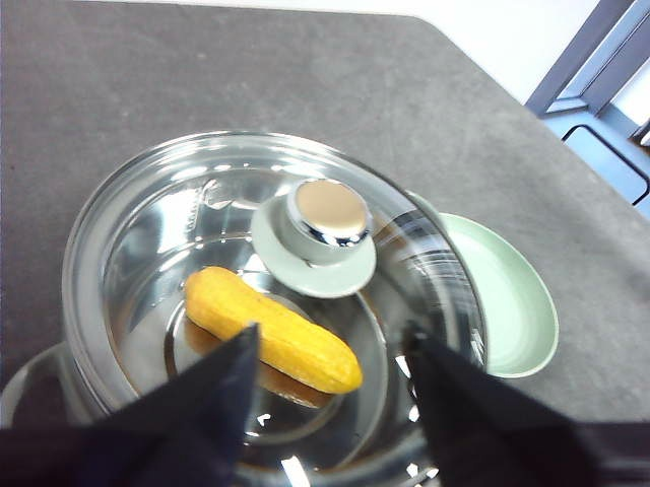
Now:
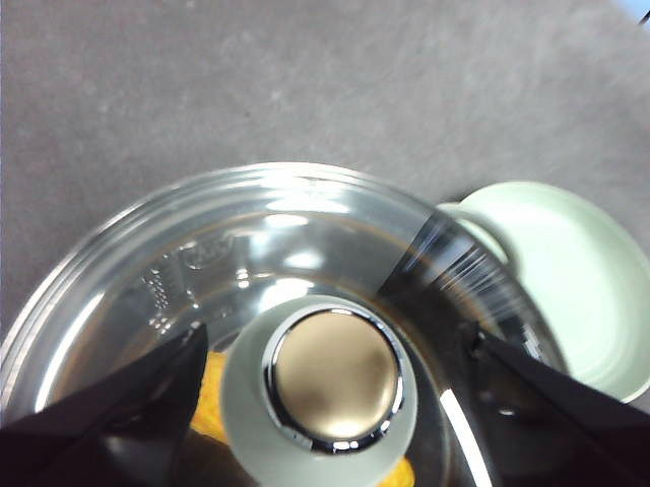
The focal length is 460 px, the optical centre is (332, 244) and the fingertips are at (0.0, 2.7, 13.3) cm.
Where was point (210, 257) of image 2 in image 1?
[224, 201]
